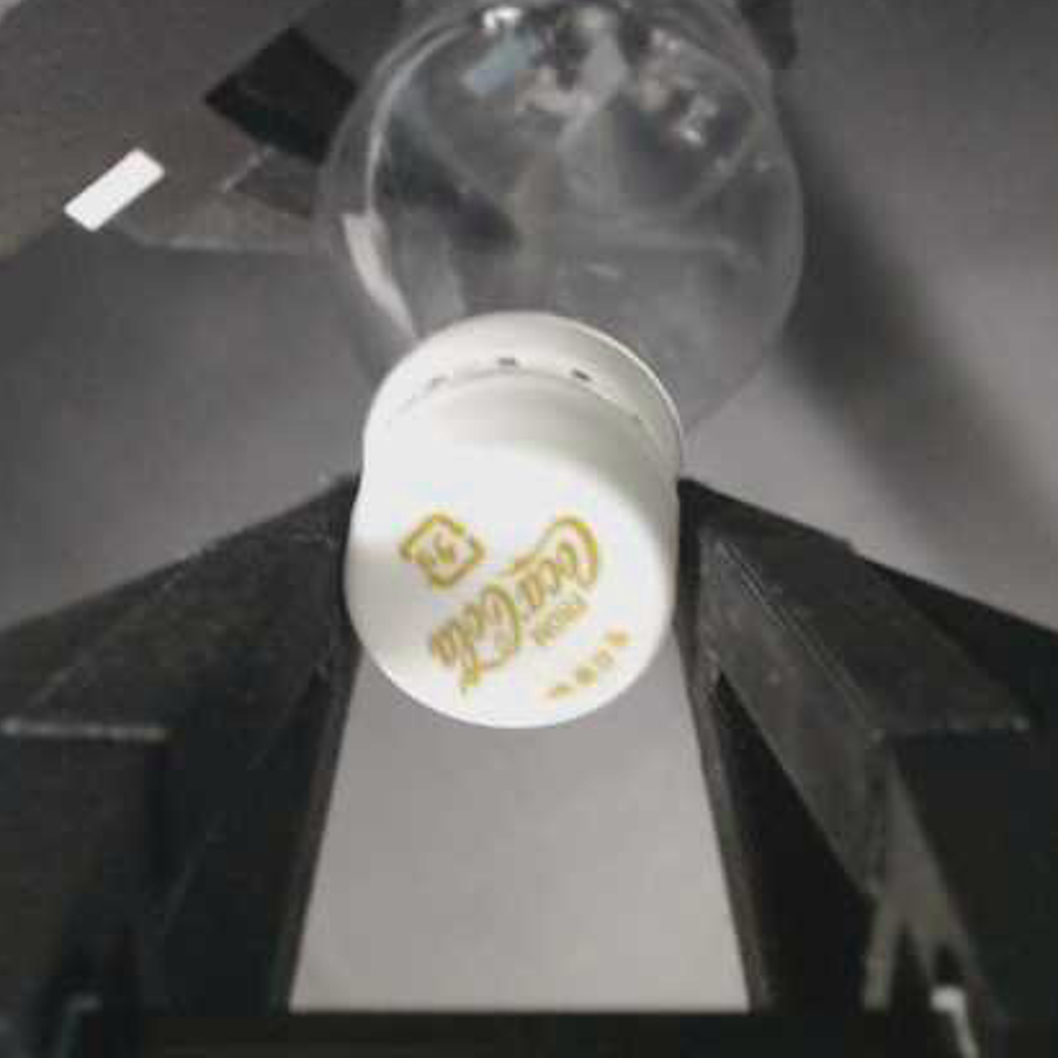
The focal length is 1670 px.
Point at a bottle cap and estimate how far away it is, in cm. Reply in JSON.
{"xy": [510, 531], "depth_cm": 15.4}
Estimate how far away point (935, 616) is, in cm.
10.8
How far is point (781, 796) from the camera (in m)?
0.126
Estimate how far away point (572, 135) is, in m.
0.211
